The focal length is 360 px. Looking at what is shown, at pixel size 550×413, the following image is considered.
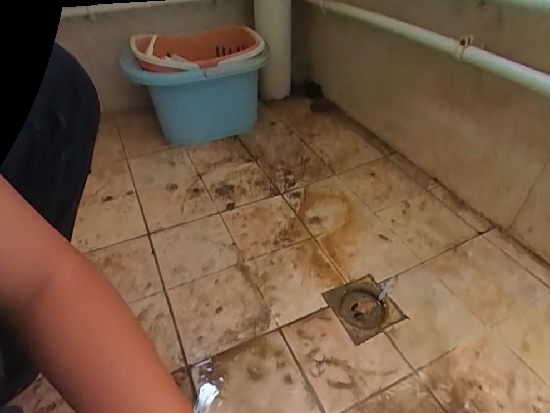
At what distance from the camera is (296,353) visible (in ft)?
1.80

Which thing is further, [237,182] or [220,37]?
[220,37]

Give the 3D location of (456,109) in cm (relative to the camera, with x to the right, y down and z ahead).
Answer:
(35.5, -18.9, 70.4)

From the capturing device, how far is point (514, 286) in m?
0.61

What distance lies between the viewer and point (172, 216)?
772mm

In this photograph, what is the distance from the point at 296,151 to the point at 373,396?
0.59 m

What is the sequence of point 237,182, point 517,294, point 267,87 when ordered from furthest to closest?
point 267,87 > point 237,182 > point 517,294

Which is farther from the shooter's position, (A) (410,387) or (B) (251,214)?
(B) (251,214)

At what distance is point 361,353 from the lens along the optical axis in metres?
0.55

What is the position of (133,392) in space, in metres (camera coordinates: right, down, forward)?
(-0.101, 0.132, 0.257)

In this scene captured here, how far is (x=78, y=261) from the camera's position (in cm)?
30.3

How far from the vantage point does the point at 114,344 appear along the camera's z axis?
0.27 metres

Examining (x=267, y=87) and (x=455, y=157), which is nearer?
(x=455, y=157)

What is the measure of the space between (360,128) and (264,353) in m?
0.65

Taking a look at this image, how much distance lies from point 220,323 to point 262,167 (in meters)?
0.42

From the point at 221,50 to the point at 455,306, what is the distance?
0.88 meters

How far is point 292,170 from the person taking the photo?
87.5 centimetres

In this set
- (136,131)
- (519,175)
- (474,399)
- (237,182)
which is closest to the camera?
(474,399)

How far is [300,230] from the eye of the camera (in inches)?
29.06

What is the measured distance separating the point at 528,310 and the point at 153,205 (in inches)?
28.42

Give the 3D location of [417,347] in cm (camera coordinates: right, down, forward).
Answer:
(22.0, 21.7, 55.6)

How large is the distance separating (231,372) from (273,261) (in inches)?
8.38

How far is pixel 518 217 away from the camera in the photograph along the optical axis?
0.68 metres
